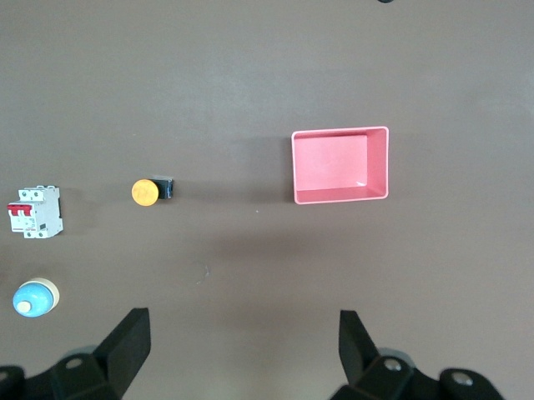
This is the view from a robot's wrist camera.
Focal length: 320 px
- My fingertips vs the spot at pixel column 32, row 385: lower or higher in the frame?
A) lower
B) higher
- B
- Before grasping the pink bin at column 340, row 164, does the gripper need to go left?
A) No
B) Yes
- A
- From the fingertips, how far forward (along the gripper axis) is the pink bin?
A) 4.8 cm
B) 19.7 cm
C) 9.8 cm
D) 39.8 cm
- D
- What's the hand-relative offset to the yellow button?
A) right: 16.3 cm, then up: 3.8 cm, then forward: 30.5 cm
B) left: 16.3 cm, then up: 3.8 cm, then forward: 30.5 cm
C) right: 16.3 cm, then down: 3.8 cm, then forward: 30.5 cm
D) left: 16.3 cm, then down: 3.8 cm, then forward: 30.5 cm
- B
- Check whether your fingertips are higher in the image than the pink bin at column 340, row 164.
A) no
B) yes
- A
